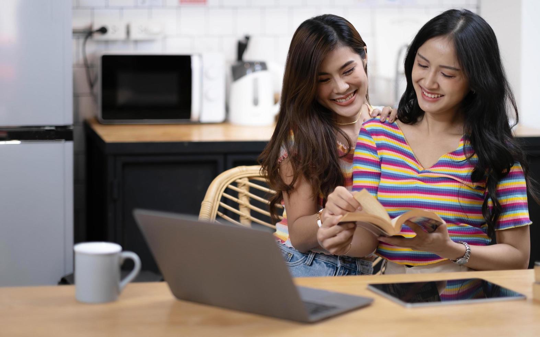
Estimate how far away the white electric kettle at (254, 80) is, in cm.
468.7
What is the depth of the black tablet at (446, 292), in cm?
267.4
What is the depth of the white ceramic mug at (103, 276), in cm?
260.2
